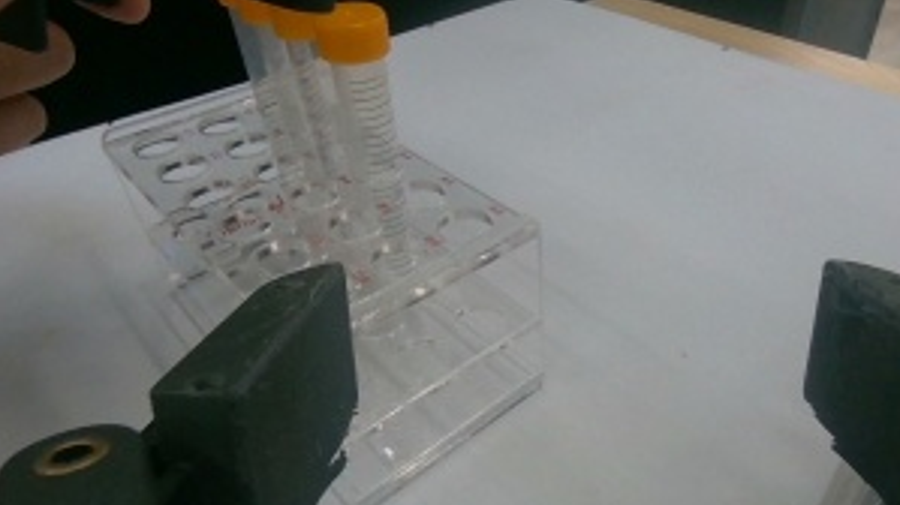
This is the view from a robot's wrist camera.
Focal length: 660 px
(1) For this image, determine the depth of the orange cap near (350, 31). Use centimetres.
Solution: 18.1 cm
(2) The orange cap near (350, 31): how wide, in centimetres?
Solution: 1.9 cm
